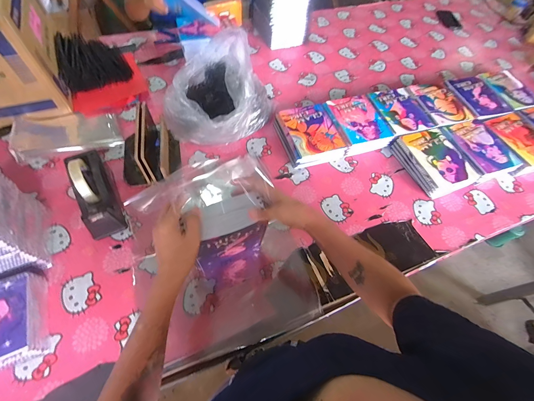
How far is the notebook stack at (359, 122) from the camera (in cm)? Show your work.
Edge pixels: (349, 97), (373, 150)
True span ≈ 19.0 cm
Span in the image = √((373 − 349)² + (150 − 97)²) = 58 px
Focal length ≈ 270 px
Distance from the camera = focal length × true span ÷ span in the image = 270 × 19.0 ÷ 58 = 88.4 cm
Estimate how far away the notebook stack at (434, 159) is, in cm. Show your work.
Edge pixels: (408, 134), (457, 190)
True span ≈ 22.5 cm
Span in the image = √((457 − 408)² + (190 − 134)²) = 74 px
Distance from the camera = focal length × true span ÷ span in the image = 270 × 22.5 ÷ 74 = 82.1 cm
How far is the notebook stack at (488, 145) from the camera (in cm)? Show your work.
Edge pixels: (442, 127), (524, 163)
True span ≈ 28.4 cm
Span in the image = √((524 − 442)² + (163 − 127)²) = 90 px
Distance from the camera = focal length × true span ÷ span in the image = 270 × 28.4 ÷ 90 = 85.2 cm
